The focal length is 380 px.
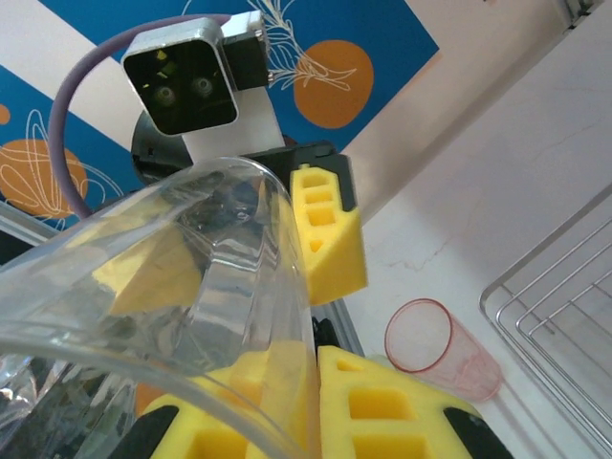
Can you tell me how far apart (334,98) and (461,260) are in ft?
1.264

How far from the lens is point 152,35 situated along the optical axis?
6.43 inches

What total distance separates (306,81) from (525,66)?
0.438 m

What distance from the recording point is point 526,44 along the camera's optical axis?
29.30 inches

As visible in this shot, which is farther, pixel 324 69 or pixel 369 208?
pixel 369 208

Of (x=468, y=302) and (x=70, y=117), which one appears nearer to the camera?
(x=468, y=302)

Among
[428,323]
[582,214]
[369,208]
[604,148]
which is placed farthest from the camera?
[369,208]

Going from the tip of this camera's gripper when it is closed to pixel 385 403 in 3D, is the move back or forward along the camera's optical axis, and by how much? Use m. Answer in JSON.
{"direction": "back", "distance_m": 0.023}

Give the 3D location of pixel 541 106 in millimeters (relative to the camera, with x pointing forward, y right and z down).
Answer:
(623, 398, -206)

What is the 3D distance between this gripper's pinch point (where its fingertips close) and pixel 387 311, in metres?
0.565

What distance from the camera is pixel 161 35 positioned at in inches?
6.35

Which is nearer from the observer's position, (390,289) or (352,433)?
(352,433)

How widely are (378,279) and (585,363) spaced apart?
34.2cm

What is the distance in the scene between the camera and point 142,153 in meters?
0.270

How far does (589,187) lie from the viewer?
48.9 centimetres

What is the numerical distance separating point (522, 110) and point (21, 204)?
3.087ft

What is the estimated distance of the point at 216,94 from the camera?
0.570ft

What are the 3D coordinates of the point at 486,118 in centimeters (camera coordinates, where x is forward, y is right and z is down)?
(71.0, 34.6, -21.2)

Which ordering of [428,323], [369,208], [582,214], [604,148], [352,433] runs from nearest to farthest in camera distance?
[352,433], [428,323], [582,214], [604,148], [369,208]

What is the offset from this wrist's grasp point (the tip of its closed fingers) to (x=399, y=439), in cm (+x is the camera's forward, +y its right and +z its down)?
(-3.6, 1.3, -0.1)

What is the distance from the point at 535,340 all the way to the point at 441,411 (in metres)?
0.464

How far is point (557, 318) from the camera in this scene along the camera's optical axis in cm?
43.4

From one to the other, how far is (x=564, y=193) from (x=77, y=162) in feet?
2.638

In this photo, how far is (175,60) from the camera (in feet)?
0.528

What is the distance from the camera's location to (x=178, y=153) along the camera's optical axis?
266 mm

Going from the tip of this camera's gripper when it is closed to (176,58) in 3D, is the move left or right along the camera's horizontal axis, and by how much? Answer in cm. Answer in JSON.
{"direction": "left", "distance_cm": 5.6}

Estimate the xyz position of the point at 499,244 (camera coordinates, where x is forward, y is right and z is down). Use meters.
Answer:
(0.543, 0.284, 0.022)
